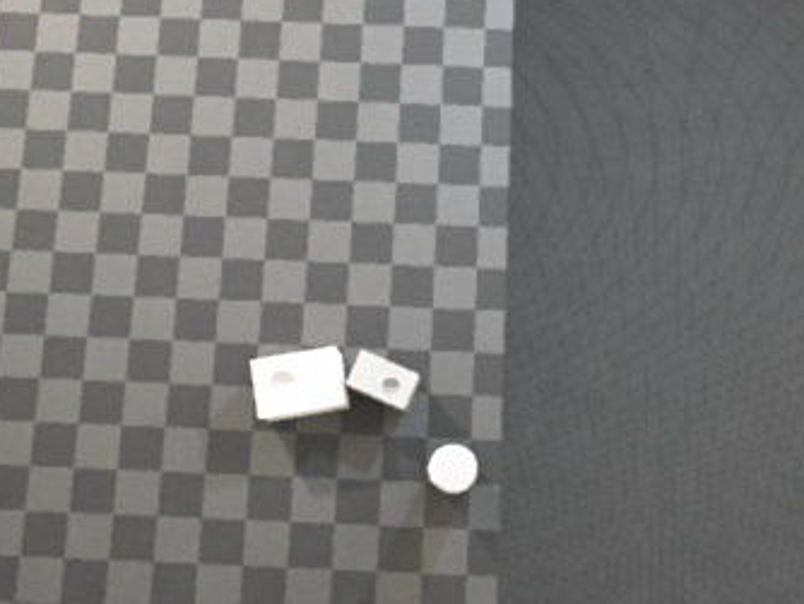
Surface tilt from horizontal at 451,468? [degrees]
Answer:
0
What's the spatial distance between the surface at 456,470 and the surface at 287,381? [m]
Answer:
0.243
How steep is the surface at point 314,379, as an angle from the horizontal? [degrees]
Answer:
0
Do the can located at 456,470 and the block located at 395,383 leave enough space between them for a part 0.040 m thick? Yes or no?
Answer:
Yes
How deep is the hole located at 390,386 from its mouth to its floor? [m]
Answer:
0.010
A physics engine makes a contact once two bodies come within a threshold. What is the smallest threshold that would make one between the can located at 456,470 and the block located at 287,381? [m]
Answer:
0.128
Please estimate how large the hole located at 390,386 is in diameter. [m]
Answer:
0.023
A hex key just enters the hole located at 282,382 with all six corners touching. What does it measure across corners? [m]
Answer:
0.035
